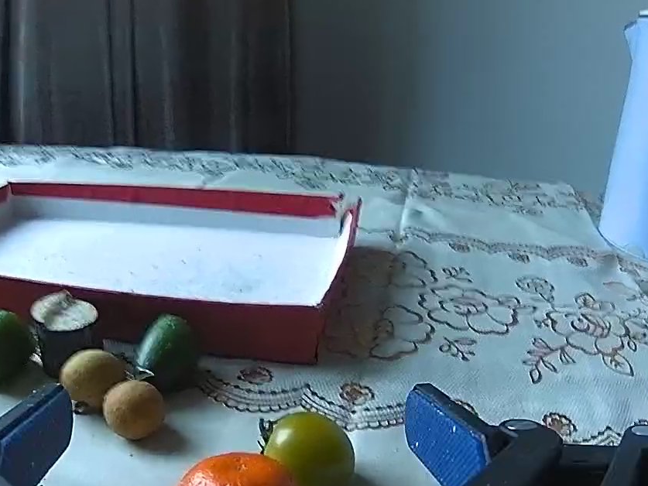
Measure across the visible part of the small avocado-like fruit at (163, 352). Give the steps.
Real size ~ 3.1 cm
Endpoints: (143, 335), (190, 375)
Size in the image = sqrt((190 - 143)**2 + (375 - 335)**2) = 62 px
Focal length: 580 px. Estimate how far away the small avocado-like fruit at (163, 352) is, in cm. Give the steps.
Depth = focal length * real size / size in the image = 580 * 3.1 / 62 = 29.0 cm
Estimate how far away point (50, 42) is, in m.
0.96
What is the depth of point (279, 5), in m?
1.39
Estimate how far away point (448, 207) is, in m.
0.57
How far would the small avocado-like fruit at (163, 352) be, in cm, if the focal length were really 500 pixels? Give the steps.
Depth = focal length * real size / size in the image = 500 * 3.1 / 62 = 25.0 cm
